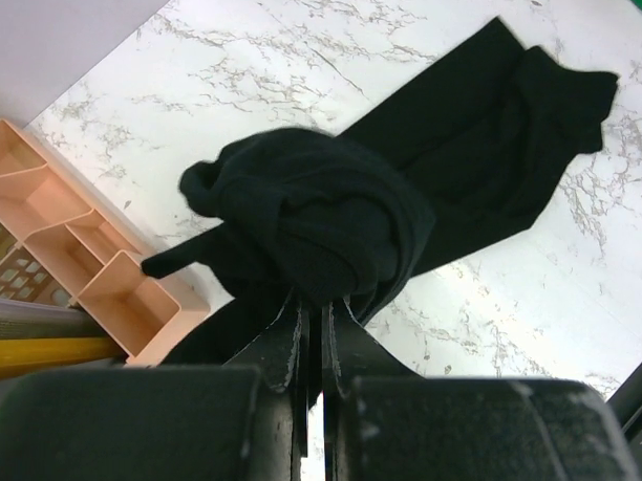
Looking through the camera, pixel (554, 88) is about 0.47m away.
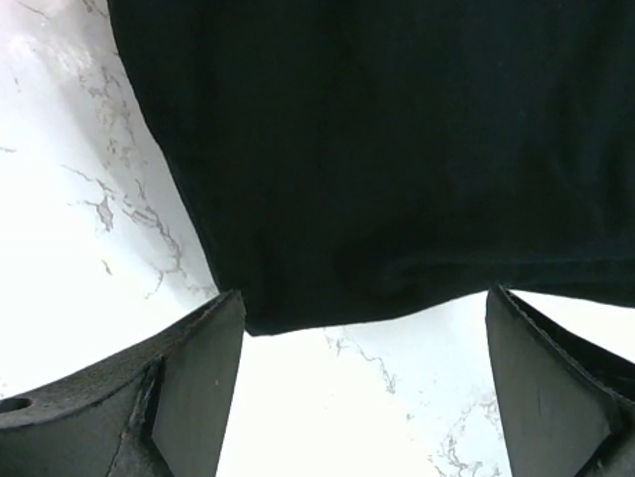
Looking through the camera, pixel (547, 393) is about 0.09m away.
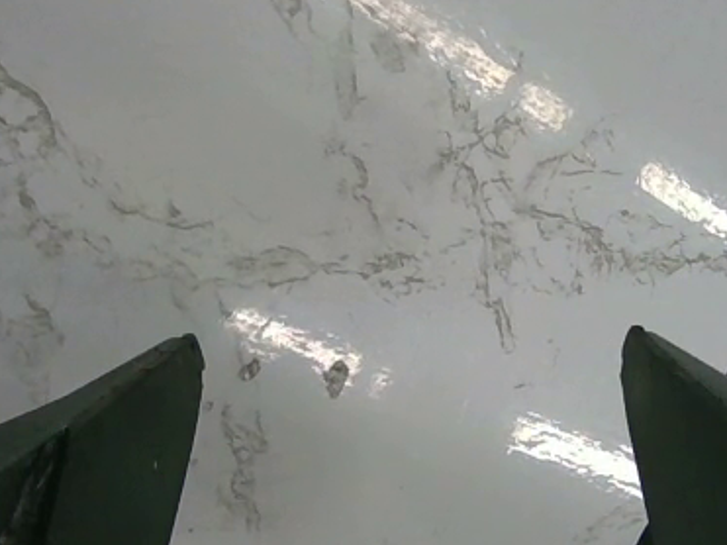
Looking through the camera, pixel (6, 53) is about 0.18m away.
